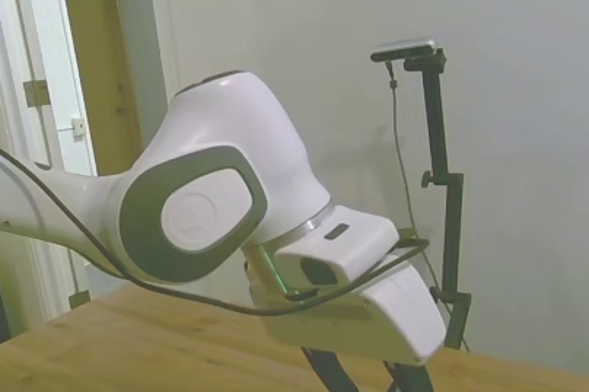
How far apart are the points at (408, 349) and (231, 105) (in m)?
0.218
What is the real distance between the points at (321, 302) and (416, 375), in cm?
9.3
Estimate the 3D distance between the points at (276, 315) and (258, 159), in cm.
18.1
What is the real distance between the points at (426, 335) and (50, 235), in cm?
30.6
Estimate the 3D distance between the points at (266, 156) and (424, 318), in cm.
16.4
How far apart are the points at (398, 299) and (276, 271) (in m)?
0.096
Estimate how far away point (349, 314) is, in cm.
45.0
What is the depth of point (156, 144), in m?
0.421
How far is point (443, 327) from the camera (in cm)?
41.9
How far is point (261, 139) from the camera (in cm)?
43.0
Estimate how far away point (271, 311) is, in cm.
54.8
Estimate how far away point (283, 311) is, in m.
0.530
